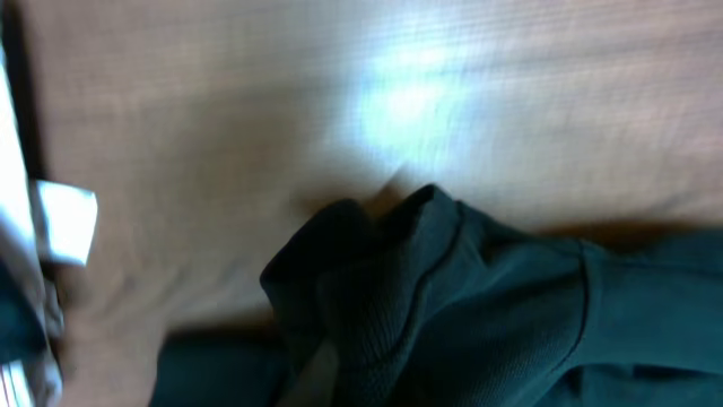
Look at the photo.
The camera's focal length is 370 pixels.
Query: Distance between point [240, 123] and point [603, 219] please
Report lengths in centimeters.
Result: I'd say 22.3 cm.
Query: Depth check: which is nearer the camera, point [89, 251] or point [19, 214]?
Result: Point [19, 214] is closer.
Query: Tell me the distance from the viewpoint to point [240, 123]. Report lengths in centimeters.
Result: 19.7 cm.
Query: More than 40 cm between the camera and point [131, 268]? True or false?
Result: False.
Query: What is the distance between the camera and point [601, 382] in centimeters?
Result: Approximately 22.1 cm.
